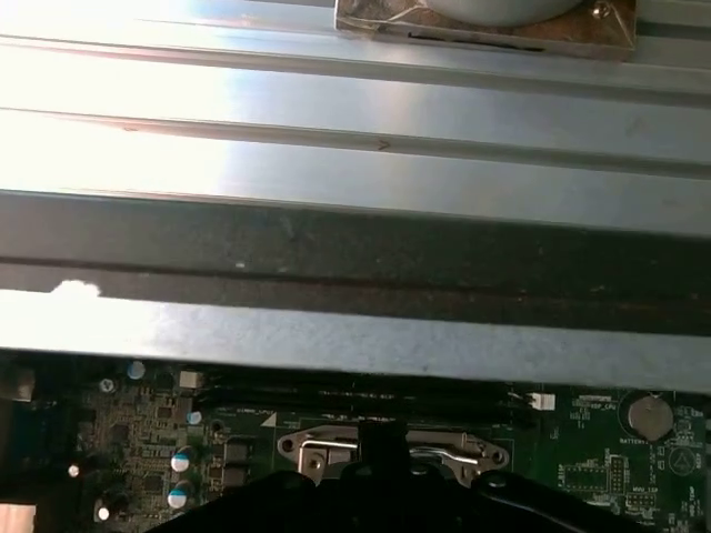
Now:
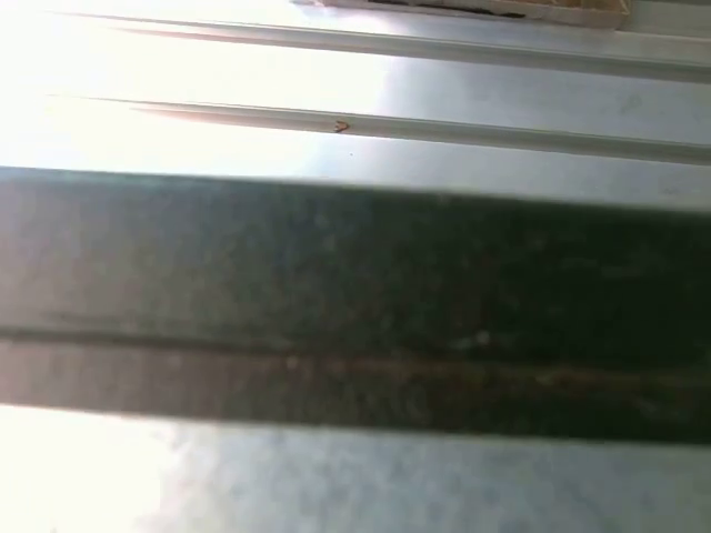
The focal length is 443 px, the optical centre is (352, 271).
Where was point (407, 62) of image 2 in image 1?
[442, 89]
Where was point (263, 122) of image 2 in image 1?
[318, 141]
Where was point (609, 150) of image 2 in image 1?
[617, 166]
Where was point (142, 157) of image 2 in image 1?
[213, 171]
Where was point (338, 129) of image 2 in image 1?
[380, 147]
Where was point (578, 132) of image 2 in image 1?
[590, 151]
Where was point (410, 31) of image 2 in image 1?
[445, 63]
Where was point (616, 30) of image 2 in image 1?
[622, 62]
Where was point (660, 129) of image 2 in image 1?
[661, 148]
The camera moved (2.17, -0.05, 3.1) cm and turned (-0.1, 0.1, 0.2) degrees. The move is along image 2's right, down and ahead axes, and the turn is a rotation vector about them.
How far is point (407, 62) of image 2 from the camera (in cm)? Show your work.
Same point in image 1: (442, 89)
Lens distortion: small
With the camera's turn undone = (442, 89) rotated by (0.1, -0.1, -0.2) degrees = (441, 88)
Shift in x = 441 - 407 = 34 px
Pixels from centre = 441 - 352 = 89 px
Depth = (focal length * move right - pixels from centre * move ahead) / shift = (443 * 2.17 - 89 * 3.1) / 34 = (961.31 - 275.9) / 34 = 685.41 / 34 = 20.2 cm
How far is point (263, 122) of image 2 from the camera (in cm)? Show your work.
Same point in image 1: (318, 141)
Lens distortion: small
With the camera's turn undone = (318, 141) rotated by (0.1, -0.1, -0.2) degrees = (317, 140)
Shift in x = 317 - 263 = 54 px
Pixels from centre = 317 - 352 = -35 px
Depth = (focal length * move right - pixels from centre * move ahead) / shift = (443 * 2.17 - (-35) * 3.1) / 54 = (961.31 - (-108.5)) / 54 = 1069.81 / 54 = 19.8 cm
